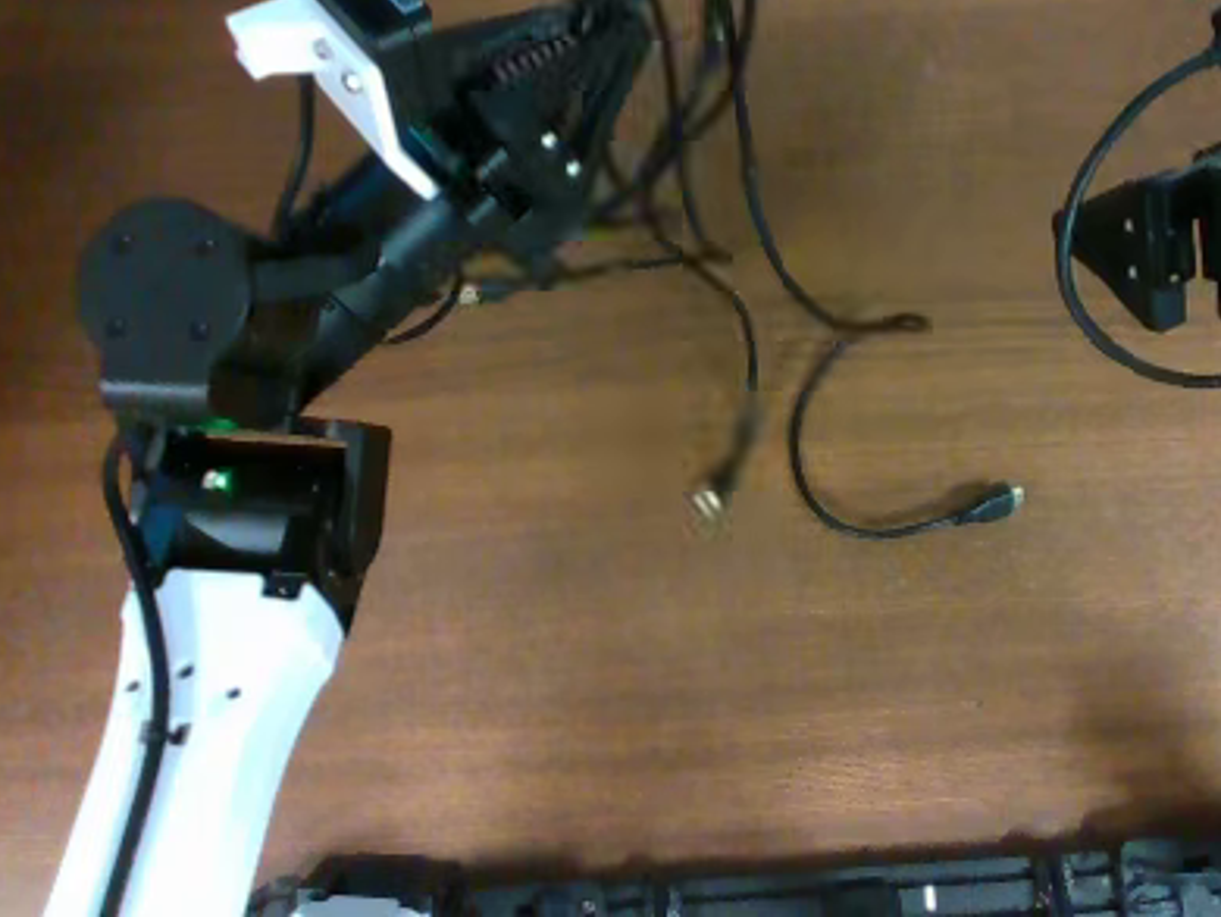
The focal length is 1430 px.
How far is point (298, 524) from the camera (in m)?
0.506
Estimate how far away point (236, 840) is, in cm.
46.5
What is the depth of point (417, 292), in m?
0.542
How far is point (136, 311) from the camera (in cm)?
45.1
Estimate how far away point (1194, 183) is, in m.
0.580
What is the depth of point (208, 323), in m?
0.450
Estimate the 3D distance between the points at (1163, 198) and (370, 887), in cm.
48.5
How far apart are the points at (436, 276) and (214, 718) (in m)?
0.175
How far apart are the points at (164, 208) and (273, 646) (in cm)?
15.1
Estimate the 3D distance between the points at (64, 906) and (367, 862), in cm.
29.0
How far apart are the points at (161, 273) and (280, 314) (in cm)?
3.9
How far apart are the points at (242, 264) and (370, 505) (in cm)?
12.4
